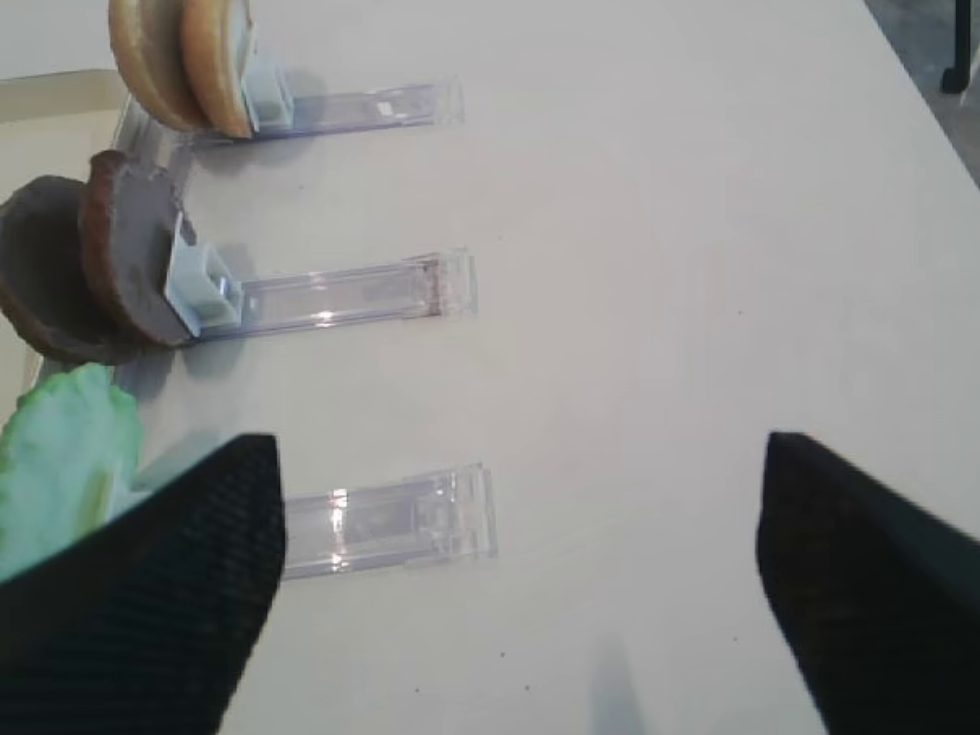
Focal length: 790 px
sideways move needed to align with the lettuce at (65, 462)? Reply in plain English.
Answer: Just about 156 millimeters left.
After going 60 millimeters forward, am I still short of the lettuce at (65, 462)? Return a boolean.
Answer: true
